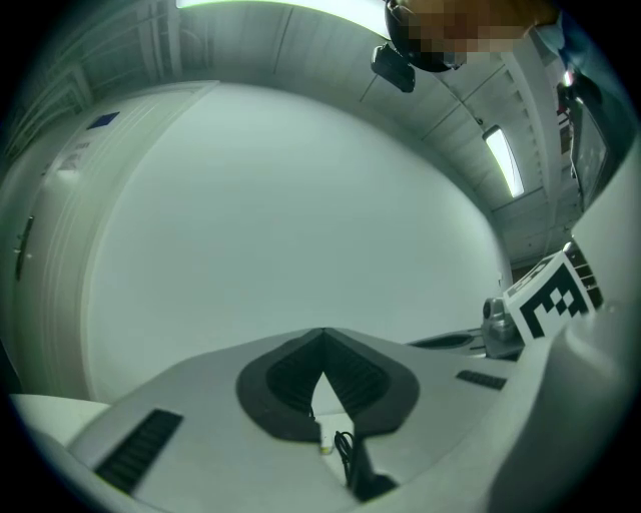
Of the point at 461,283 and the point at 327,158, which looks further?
the point at 461,283

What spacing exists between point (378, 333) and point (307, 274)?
26.7 cm

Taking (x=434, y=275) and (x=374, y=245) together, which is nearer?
(x=374, y=245)

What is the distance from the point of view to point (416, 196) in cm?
68.0

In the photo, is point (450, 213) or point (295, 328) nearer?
point (295, 328)

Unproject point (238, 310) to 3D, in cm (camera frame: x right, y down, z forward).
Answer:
(-17.0, 11.3, 28.1)

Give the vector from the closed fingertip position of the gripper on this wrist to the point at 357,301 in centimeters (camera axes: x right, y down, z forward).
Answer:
(8.9, 7.0, 28.4)

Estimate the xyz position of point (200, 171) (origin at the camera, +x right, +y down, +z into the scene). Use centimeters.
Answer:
(-32.6, -22.7, 31.5)

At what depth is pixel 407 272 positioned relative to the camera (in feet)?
1.644

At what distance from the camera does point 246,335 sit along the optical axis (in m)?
0.273

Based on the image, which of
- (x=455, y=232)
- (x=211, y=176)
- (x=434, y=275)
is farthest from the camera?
(x=455, y=232)

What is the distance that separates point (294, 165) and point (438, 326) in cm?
82.1

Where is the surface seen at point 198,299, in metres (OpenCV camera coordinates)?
(-0.250, 0.090, 0.254)

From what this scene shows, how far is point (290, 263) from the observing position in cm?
35.2

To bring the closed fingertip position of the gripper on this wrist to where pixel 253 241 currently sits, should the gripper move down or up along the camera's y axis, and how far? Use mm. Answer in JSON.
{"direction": "up", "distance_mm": 85}

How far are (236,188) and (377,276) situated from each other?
46.5cm

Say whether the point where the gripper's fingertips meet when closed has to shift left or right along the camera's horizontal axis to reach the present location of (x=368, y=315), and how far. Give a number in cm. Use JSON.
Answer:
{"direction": "right", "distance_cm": 12.3}

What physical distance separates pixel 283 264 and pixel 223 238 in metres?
0.149

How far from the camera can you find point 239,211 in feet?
1.097

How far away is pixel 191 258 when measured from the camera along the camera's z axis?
267 millimetres

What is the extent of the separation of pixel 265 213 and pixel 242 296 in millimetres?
203

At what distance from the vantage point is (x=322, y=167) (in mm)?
477

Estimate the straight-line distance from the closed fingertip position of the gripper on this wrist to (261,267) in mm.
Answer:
257

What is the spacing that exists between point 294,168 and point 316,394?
623 mm

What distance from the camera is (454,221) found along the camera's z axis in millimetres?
827

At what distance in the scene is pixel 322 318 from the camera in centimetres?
34.4

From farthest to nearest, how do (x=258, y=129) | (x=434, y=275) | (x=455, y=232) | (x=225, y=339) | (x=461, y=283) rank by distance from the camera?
(x=455, y=232) > (x=461, y=283) > (x=434, y=275) > (x=258, y=129) > (x=225, y=339)
